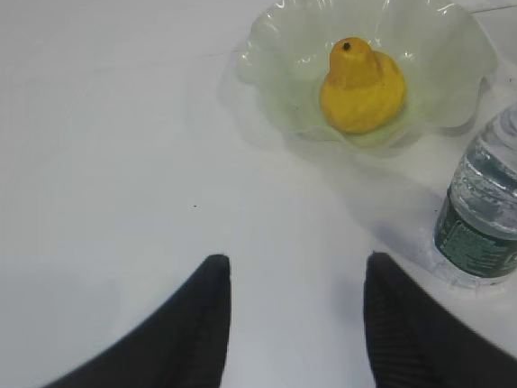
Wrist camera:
Can you confirm the yellow pear lies to the right of the end effector?
1) No
2) Yes
2) Yes
Which gripper-frame move puts the fingers right at the pale green plate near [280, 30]?
1) left by 1.2cm / up by 4.3cm / forward by 35.4cm
2) left by 1.2cm / down by 4.3cm / forward by 35.4cm
1) left by 1.2cm / up by 4.3cm / forward by 35.4cm
How far must I push the gripper forward so the fingertips line up with the yellow pear?
1) 36.8cm
2) 25.6cm
2) 25.6cm
What vertical correction in the tool frame aligns the tool tip with the yellow pear?
Up by 0.5cm.
